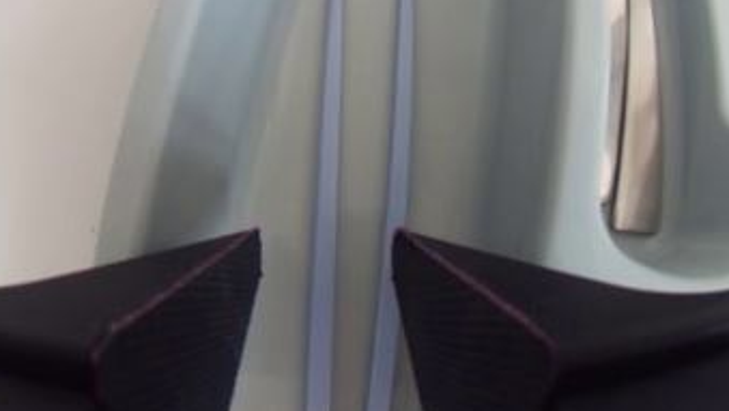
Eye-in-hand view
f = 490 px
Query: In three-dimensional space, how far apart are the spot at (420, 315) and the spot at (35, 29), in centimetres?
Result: 15.8 cm.
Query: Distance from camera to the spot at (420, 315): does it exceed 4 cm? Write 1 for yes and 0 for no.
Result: 1
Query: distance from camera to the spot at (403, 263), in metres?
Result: 0.099 m.
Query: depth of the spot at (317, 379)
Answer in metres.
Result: 0.126 m.
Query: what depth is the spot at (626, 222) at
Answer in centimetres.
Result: 13.0 cm.
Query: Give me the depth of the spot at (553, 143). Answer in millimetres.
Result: 87 mm.
